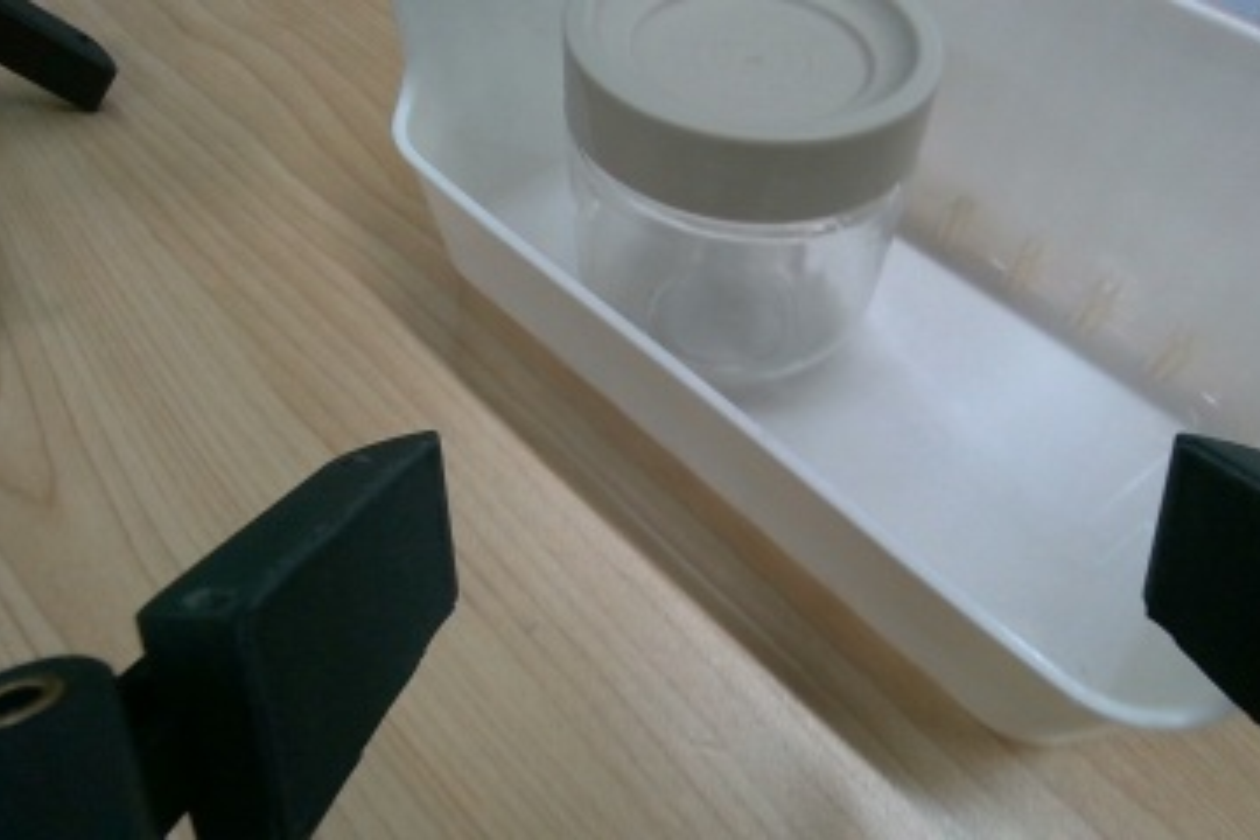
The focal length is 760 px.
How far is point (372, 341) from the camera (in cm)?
21.6
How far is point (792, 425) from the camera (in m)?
0.209
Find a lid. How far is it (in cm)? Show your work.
Pixel: (750, 99)
Edges: (568, 110), (925, 110)
Size in the image = 925 - 568 = 357 px
True size ~ 7.0 cm
Depth = focal length * true size / size in the image = 760 * 7.0 / 357 = 14.9 cm
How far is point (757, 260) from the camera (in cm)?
16.2
